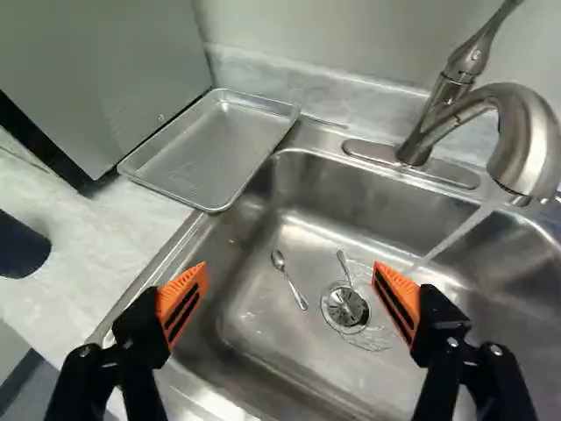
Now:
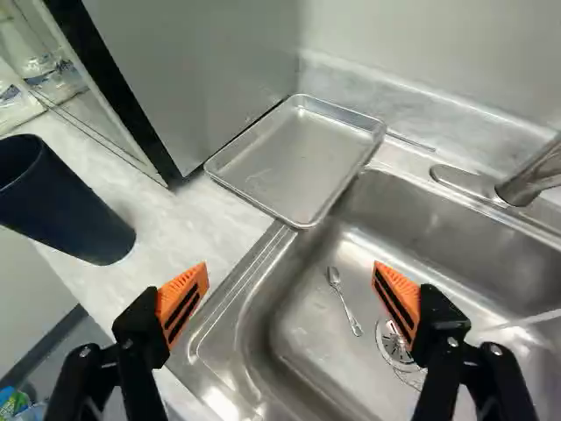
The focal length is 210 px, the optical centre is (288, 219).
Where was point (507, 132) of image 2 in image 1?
[401, 101]
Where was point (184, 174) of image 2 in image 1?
[95, 179]
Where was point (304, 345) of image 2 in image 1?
[254, 328]
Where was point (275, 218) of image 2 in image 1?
[194, 208]
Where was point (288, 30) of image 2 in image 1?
[187, 27]
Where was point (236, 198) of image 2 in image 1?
[154, 195]
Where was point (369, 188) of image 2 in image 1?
[289, 169]
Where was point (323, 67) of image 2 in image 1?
[235, 60]
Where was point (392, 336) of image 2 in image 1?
[338, 305]
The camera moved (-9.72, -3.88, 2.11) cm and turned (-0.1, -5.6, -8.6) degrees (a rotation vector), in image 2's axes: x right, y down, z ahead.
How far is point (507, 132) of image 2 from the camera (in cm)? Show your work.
Match in image 1: (401, 101)
Lens distortion: too large to triangulate
Depth by eye ≈ 36.2 cm
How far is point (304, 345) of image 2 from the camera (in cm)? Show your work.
Match in image 1: (254, 328)
Lens distortion: small
Without the rotation = (254, 328) rotated by (0.1, 5.6, 8.6) degrees = (259, 321)
Parallax in x = 259 − 304 = -45 px
Pixels from centre = 259 − 288 = -29 px
Depth = (focal length × move right − pixels from centre × move ahead) / parallax = (210 × (-9.72) − (-29) × 2.11) / (-45) = (-2041.2 − (-61.19)) / (-45) = -1980.01 / (-45) = 44.0 cm
